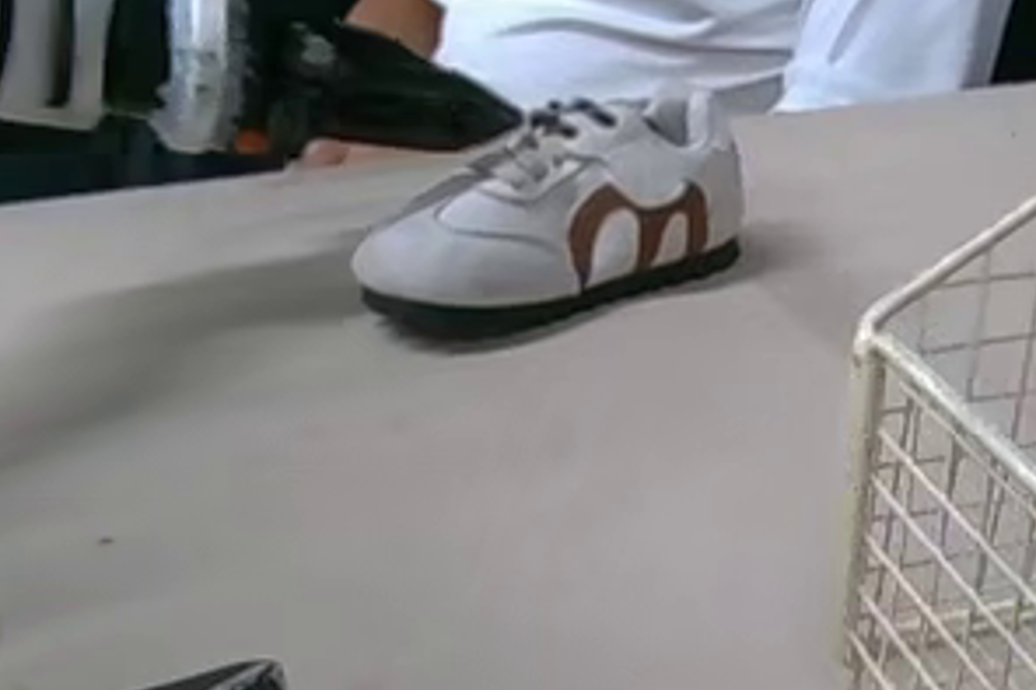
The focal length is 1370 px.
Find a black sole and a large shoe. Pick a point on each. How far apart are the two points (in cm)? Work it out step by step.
Black sole: pixel (439, 320), depth ≈ 48.5 cm
Large shoe: pixel (600, 204), depth ≈ 49.0 cm
Difference in the image plane ≈ 7.1 cm
Depth difference = 49.0 - 48.5 = 0.5 cm
Total distance = √(difference in the image plane² + depth difference²) = √(7.1² + 0.5²) = 7.1 cm
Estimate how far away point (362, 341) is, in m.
0.478
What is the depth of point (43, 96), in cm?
42.6
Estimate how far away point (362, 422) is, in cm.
43.1
